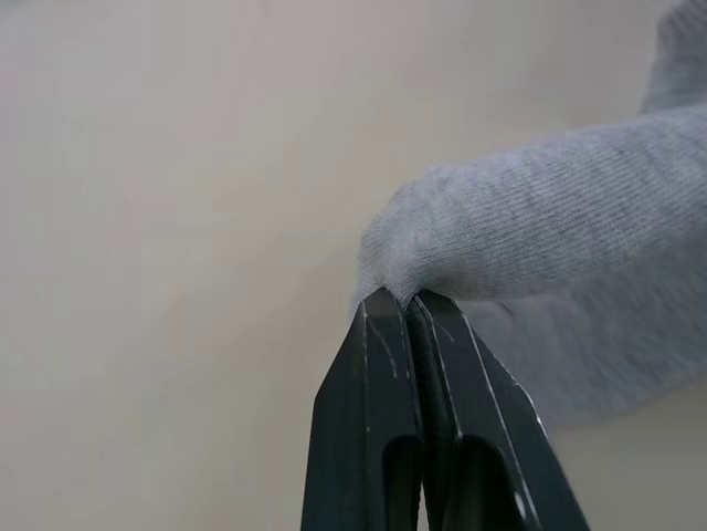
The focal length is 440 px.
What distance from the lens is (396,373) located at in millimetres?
64

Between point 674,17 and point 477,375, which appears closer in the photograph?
point 477,375

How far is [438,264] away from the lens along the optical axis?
8.1 centimetres

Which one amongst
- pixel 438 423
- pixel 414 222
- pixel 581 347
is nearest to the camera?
pixel 438 423

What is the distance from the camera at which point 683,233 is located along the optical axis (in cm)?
8.2

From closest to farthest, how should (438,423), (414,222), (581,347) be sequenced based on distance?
(438,423), (414,222), (581,347)

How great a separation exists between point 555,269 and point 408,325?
0.030m

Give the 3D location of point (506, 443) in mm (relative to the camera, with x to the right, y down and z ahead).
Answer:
(20, 23, 56)

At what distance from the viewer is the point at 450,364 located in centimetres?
6.6

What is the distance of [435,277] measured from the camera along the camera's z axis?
0.082m

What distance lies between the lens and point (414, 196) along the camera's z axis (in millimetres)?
90

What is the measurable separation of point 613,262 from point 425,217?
0.036 metres

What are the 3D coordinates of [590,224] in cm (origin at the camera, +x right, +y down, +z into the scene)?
(4.3, -0.7, 7.8)

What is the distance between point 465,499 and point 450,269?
38mm

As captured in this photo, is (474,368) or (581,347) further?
(581,347)

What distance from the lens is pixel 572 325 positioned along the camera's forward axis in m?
0.139

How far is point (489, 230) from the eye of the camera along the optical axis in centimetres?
7.9

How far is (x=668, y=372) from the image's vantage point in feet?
0.413

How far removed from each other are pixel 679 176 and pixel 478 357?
5.3cm

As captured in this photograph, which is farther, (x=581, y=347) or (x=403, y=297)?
(x=581, y=347)

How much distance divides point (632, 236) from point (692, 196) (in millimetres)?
14

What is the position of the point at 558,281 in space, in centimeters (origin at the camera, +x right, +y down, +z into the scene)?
(3.9, 0.3, 8.3)

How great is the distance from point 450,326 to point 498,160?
3.6 centimetres
